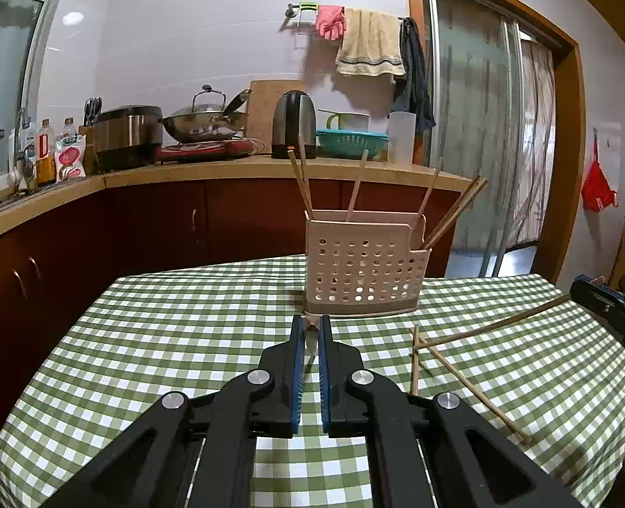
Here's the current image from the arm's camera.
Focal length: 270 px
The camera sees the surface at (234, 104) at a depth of 66.9 cm.
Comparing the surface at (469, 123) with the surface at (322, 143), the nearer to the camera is the surface at (322, 143).
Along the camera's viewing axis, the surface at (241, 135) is 111.9 cm out.
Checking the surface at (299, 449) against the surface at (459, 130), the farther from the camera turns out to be the surface at (459, 130).
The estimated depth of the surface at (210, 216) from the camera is 71.3 cm.
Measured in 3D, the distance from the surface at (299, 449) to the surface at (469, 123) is 182.3 cm.
